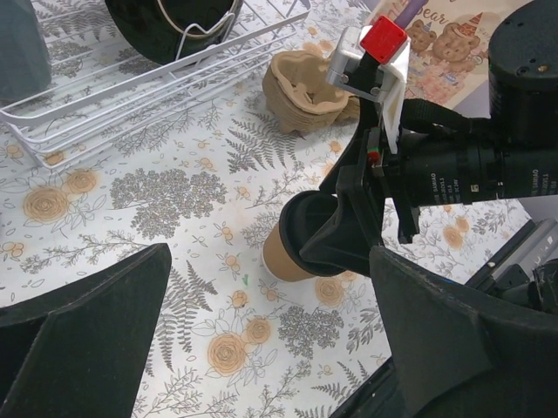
dist pixel x=540, y=85 to pixel x=236, y=220? [m] Roughly is fine. 0.32 m.
How far away from the viewer does pixel x=236, y=220 sit? [m] Roughly is fine. 0.42 m.
Tell me the distance from the camera to pixel x=169, y=158. [m] Roughly is fine. 0.42 m.
